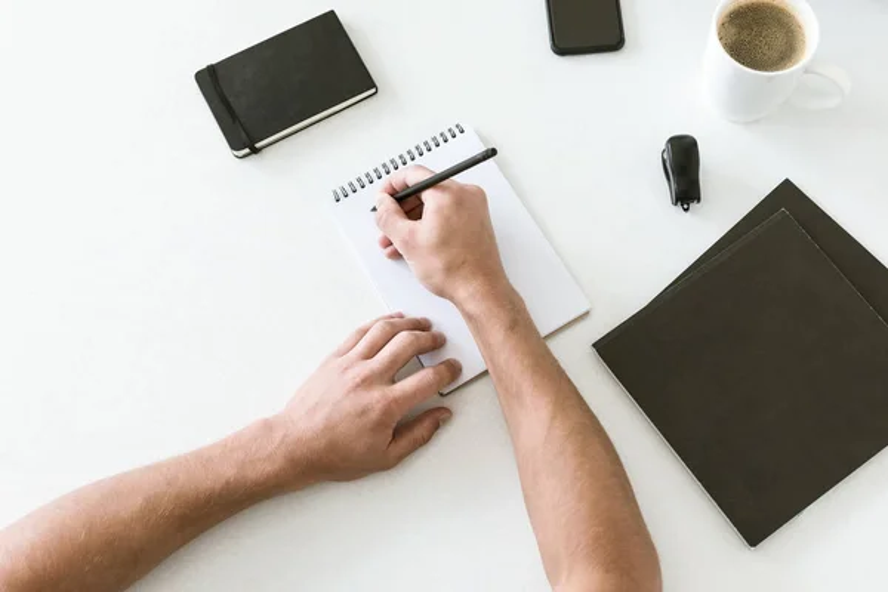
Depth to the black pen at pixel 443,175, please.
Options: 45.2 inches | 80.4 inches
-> 45.2 inches
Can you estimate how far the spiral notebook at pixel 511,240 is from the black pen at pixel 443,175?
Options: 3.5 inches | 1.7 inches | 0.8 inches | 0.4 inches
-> 3.5 inches
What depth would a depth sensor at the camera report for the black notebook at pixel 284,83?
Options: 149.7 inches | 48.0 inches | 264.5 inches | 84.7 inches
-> 48.0 inches
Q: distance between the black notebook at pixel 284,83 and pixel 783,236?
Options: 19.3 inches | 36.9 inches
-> 19.3 inches
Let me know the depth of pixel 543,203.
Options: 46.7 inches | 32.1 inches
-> 46.7 inches
